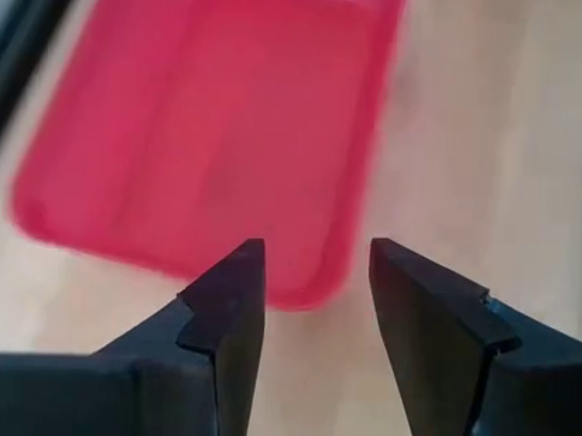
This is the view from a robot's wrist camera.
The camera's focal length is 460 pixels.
With 3in more along my pointing direction, would I still be short of the red basket at pixel [226, 96]? Yes or no?
Answer:
yes
Which way, up or down in its own camera frame, should the end effector shift to point directly at the red basket at pixel [226, 96]?
Answer:
up
Should you shift left or right to be lined up with the red basket at pixel [226, 96]?
Answer:
left
